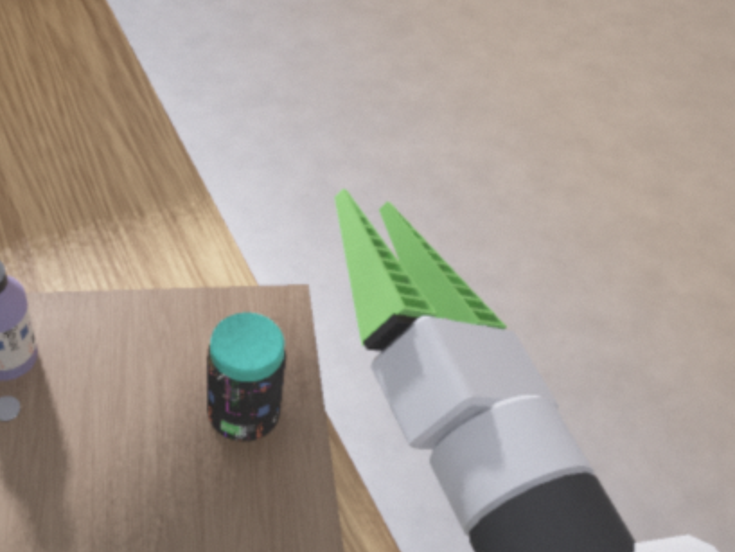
The jar at (245, 376) lies at a distance from the surface at (216, 346) of about 0.032 metres.
The distance from the surface at (256, 328) to the surface at (380, 106) is 1.366 metres.
Depth-wise, of the jar at (245, 376) and the surface at (380, 106), the nearer is the jar at (245, 376).
Taking depth into account, the surface at (655, 173) and the surface at (381, 157) are 0.536 metres apart.
Of the surface at (441, 464) and the surface at (70, 132), the lower depth value goes to the surface at (441, 464).
Straight-line distance, the surface at (70, 132) to the surface at (441, 464): 0.684 metres.
